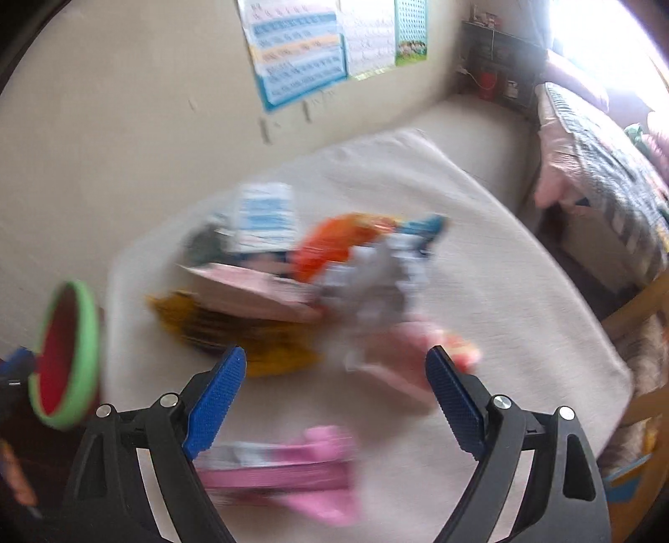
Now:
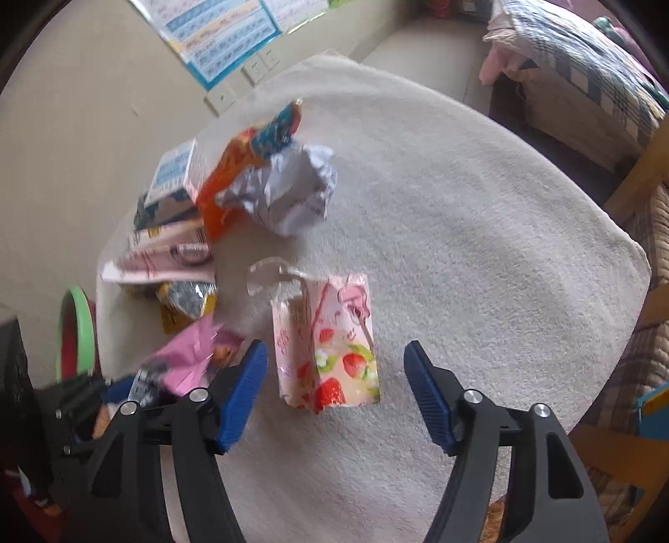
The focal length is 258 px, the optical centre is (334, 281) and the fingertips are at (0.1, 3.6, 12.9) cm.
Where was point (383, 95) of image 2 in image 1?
[475, 208]
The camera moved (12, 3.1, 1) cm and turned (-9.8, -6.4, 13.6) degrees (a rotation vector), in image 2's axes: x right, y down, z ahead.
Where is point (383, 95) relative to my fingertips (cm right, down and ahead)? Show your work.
Match in image 1: (475, 208)
Lens distortion: too large to triangulate
Depth ≈ 22.0 cm
Right of the camera ≈ 5.2 cm
Down from the camera ≈ -20.0 cm
Offset = (right, down, depth) - fingertips = (5.2, -20.0, 22.0) - (0.1, 3.6, 12.9) = (5.1, -23.6, 9.1) cm
Between the fingers? no
